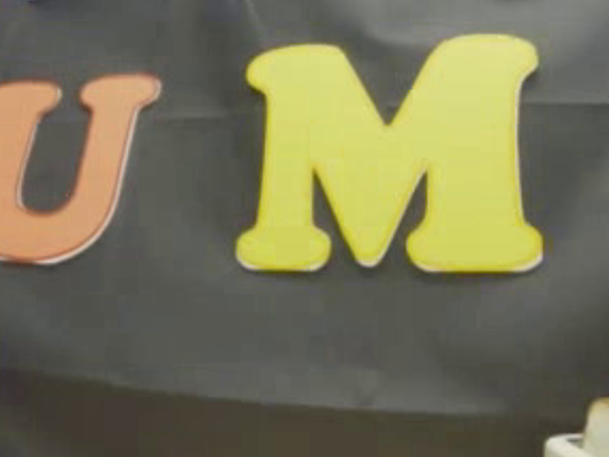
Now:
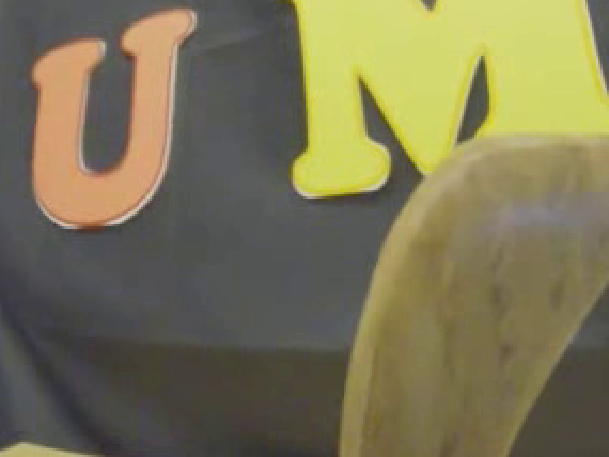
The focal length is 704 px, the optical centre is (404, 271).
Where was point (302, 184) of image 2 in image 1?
[245, 256]
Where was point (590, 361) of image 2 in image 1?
[483, 428]
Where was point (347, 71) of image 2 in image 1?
[304, 164]
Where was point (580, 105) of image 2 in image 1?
[500, 224]
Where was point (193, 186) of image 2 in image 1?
[134, 241]
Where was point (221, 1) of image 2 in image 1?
[188, 77]
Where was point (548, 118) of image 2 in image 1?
[472, 231]
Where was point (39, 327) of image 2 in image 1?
out of view
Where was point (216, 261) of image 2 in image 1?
[146, 312]
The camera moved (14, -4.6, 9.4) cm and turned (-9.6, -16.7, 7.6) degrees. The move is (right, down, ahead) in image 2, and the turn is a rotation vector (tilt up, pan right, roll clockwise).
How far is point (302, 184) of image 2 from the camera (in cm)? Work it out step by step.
Match in image 1: (245, 256)
Lens distortion: too large to triangulate
Depth by eye ≈ 69.9 cm
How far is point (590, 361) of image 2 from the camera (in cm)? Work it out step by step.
Match in image 1: (483, 428)
Lens distortion: too large to triangulate
Depth by eye ≈ 58.9 cm
